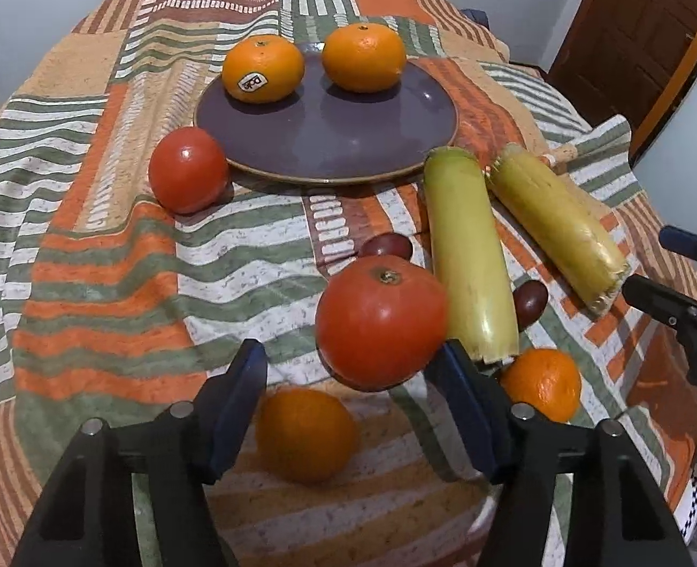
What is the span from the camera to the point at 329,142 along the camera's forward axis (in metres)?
0.20

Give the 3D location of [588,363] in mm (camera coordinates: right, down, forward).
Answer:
(123, 44, 134)

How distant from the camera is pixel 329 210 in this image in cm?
16.8

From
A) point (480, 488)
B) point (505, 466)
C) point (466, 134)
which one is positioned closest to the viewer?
point (505, 466)

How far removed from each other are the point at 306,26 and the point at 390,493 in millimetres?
426

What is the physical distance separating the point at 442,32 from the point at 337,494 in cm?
50.2

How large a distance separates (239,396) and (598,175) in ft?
1.07

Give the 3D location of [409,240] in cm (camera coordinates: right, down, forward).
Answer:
(3.0, -2.1, 15.7)

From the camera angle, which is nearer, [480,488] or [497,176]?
[480,488]

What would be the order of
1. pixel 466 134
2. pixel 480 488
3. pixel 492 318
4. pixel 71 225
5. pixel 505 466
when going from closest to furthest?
pixel 505 466 → pixel 480 488 → pixel 492 318 → pixel 71 225 → pixel 466 134

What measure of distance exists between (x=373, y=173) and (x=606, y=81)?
6.781 ft

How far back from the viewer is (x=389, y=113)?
221mm

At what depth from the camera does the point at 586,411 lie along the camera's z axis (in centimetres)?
11.9

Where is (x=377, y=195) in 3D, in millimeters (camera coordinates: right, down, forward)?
(16, -49, 180)

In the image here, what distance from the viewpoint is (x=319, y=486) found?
96mm

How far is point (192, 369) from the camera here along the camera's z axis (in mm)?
127

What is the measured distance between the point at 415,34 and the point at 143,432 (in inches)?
18.35

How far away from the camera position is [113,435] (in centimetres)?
6.3

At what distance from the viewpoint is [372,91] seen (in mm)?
225

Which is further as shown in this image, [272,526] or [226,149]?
[226,149]

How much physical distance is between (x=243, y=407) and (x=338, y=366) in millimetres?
37

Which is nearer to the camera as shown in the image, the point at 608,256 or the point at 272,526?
the point at 272,526

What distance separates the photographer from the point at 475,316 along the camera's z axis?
0.12 metres
